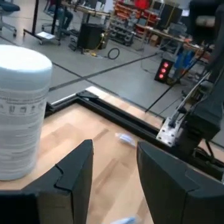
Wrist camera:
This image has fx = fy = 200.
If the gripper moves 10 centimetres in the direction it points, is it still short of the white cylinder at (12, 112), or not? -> yes
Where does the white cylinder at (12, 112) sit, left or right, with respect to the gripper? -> Left!
